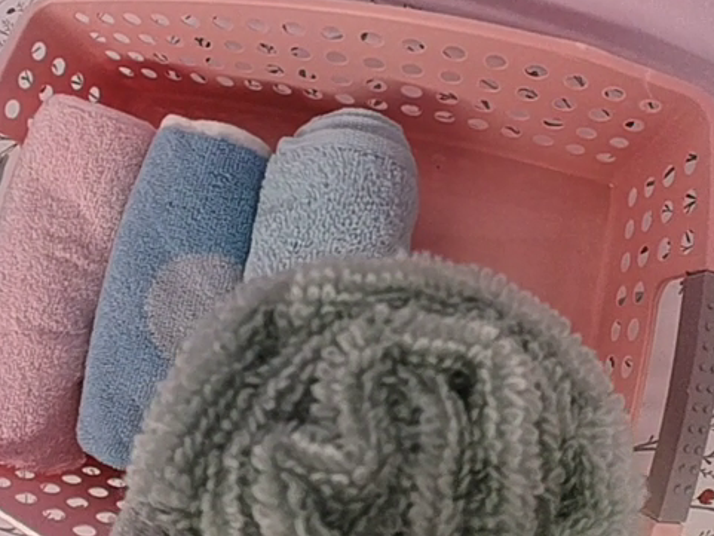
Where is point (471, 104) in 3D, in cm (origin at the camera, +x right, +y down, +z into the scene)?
(4.6, -6.5, 19.2)

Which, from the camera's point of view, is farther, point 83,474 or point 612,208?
point 612,208

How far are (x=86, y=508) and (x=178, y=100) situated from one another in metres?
0.20

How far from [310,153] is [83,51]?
0.474 feet

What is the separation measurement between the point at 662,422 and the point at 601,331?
0.227 feet

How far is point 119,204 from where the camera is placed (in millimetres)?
193

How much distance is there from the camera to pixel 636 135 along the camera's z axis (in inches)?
6.86

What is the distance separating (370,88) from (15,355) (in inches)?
7.21

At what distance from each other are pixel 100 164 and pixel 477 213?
16.3 centimetres

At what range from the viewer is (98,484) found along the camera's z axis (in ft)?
0.61

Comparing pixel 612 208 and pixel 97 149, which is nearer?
pixel 97 149

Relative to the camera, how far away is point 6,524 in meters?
0.22

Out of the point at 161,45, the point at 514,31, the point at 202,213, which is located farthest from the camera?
the point at 161,45

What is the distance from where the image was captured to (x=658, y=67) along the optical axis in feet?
0.68

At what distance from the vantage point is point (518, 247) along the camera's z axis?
217mm

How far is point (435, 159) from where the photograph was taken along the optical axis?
228 mm

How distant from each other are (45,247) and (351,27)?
0.15 meters

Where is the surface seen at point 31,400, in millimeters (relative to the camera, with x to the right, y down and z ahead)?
(-131, 54, 170)

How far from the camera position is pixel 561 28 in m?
0.21

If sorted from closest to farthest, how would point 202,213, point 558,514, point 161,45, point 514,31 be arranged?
point 558,514 → point 514,31 → point 202,213 → point 161,45

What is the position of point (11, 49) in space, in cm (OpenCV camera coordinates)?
(-15.2, -9.3, 17.1)

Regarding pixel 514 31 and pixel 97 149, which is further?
pixel 97 149

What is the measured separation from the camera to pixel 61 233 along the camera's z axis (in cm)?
18.2
